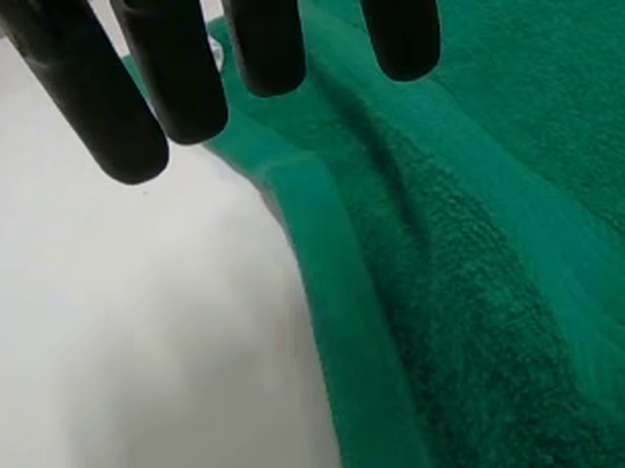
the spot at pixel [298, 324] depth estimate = 0.218 m.
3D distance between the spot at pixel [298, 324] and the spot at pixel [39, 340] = 0.086 m.
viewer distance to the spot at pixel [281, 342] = 0.215 m.
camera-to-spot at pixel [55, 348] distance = 0.244 m.
